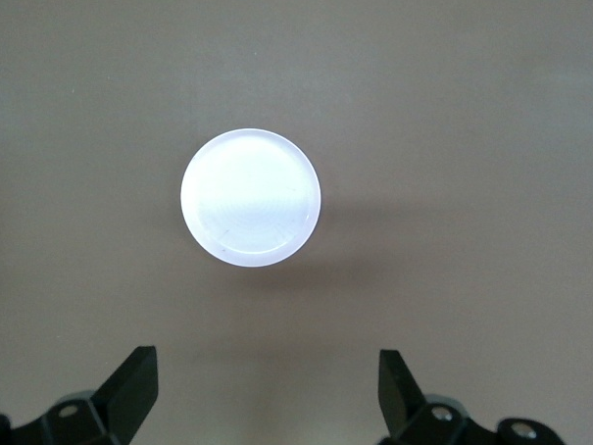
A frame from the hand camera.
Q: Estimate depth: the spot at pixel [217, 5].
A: I'd say 476 mm.
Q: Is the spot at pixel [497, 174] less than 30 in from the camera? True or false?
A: true
